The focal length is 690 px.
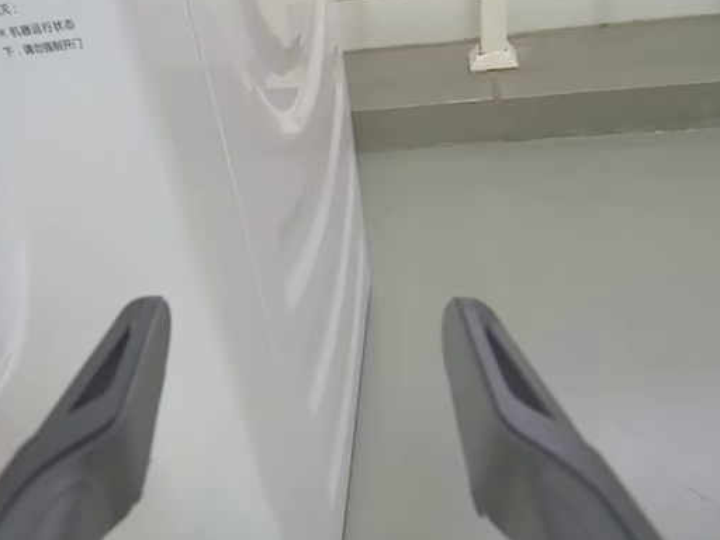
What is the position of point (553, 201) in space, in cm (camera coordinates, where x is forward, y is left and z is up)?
(99.7, -26.5, 9.5)

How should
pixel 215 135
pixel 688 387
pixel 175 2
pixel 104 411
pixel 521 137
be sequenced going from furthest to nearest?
pixel 521 137
pixel 688 387
pixel 215 135
pixel 175 2
pixel 104 411

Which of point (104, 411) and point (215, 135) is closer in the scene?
point (104, 411)

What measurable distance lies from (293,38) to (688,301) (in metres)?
0.570

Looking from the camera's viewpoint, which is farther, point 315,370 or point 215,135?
point 315,370

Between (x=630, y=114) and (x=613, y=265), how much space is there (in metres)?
0.351

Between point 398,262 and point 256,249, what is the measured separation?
573 mm

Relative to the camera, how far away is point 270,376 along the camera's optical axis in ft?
1.233

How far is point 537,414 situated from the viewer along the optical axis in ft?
0.284

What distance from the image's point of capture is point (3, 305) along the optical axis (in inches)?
12.36

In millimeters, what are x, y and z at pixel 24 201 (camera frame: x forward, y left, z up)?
(265, 136, 27)

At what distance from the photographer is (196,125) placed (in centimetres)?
27.2

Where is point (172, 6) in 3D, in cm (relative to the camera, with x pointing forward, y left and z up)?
(25.1, 7.1, 9.9)

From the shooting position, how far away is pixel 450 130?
1150mm

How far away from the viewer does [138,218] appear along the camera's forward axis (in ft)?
0.870

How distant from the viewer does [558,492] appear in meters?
0.078

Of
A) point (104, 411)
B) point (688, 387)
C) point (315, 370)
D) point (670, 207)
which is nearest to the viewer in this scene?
point (104, 411)

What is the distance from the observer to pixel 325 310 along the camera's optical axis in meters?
0.536

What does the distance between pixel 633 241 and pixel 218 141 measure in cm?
72.6

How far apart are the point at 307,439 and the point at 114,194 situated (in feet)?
0.824

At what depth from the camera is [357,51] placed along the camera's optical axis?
1.319 m

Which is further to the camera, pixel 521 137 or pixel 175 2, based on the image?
pixel 521 137

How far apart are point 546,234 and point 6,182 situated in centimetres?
77.1
